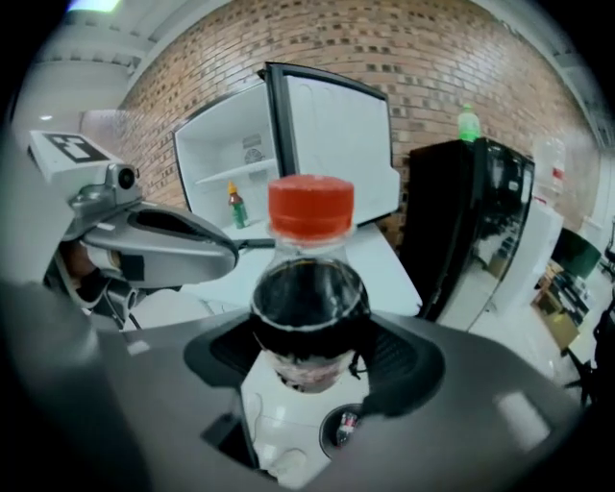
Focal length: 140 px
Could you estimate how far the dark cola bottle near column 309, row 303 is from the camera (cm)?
About 5.8 cm.
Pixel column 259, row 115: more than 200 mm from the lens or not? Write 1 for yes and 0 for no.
1
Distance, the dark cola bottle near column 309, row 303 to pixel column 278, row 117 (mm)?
Approximately 343 mm.
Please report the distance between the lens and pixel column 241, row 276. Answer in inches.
It's about 13.8 in away.
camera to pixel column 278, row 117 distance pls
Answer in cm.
Its depth is about 24.3 cm.
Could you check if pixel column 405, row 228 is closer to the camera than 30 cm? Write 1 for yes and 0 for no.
0
